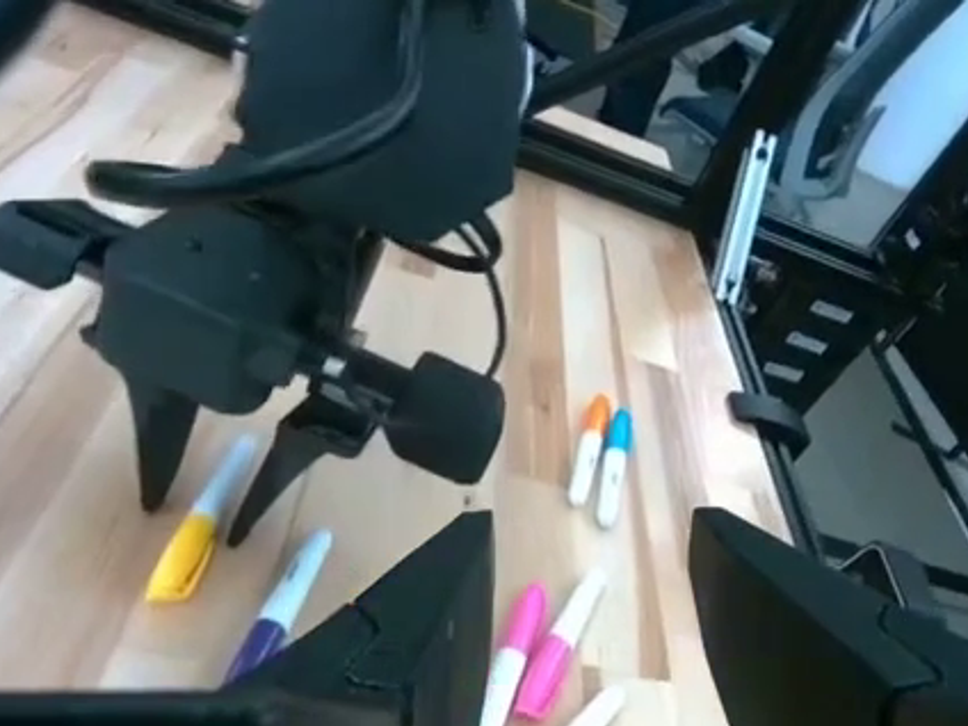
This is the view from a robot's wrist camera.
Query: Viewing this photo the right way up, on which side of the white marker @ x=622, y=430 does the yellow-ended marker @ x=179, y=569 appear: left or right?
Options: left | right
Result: left
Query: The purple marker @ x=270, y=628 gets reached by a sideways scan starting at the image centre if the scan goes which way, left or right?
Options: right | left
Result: left
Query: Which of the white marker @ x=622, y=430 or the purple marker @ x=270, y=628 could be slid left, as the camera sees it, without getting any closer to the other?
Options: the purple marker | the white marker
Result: the purple marker
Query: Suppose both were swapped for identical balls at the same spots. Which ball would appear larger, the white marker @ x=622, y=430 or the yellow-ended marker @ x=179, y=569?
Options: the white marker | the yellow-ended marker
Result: the yellow-ended marker
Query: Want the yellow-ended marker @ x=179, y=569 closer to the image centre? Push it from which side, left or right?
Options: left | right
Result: left
